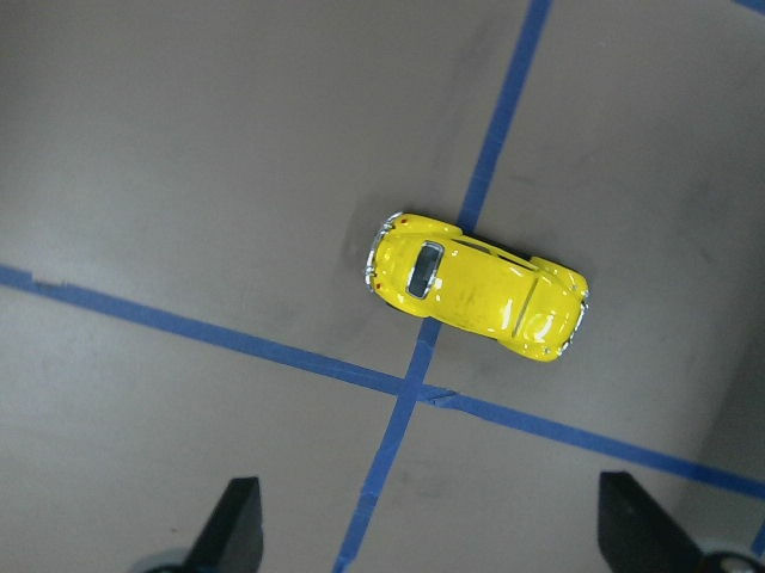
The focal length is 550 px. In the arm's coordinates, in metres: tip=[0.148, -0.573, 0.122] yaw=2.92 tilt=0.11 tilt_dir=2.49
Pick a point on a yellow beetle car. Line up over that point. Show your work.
Yellow beetle car: pixel (428, 269)
Where the gripper would land: (384, 365)
Gap right in the image: about 0.018 m
Gap up in the image: about 0.053 m
Image right, in the arm's axes = (cos(yaw), sin(yaw)) = (cos(2.92), sin(2.92)) = (-0.976, 0.220)
Image up, in the arm's axes = (-sin(yaw), cos(yaw)) = (-0.220, -0.976)
Move = gap right * image right + gap up * image up = 0.018 * (-0.976, 0.220) + 0.053 * (-0.220, -0.976) = (-0.029, -0.048) m
Goal = tip + move = (0.148, -0.573) + (-0.029, -0.048) = (0.119, -0.621) m
Distance to move = sqrt((-0.029)^2 + (-0.048)^2) = 0.056 m
Lined up already (within 0.02 m)? 0.056 >= 0.02, so no
